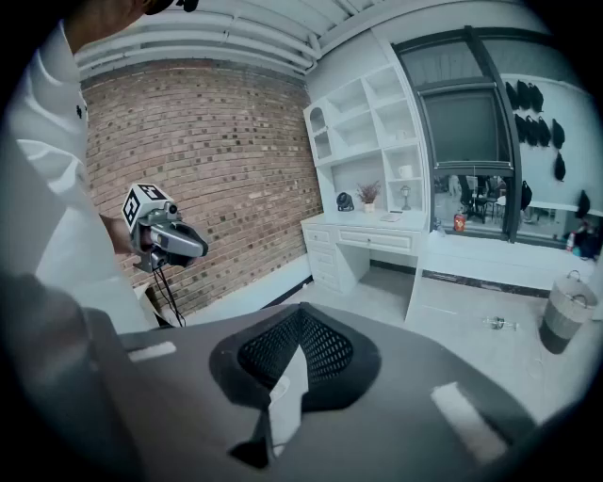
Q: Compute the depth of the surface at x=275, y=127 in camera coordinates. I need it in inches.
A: Roughly 47.1 in.
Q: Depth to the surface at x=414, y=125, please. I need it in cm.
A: About 66.1 cm.
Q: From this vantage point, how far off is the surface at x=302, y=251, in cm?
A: 159.5 cm, roughly.
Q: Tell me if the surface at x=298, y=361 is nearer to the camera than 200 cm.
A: yes
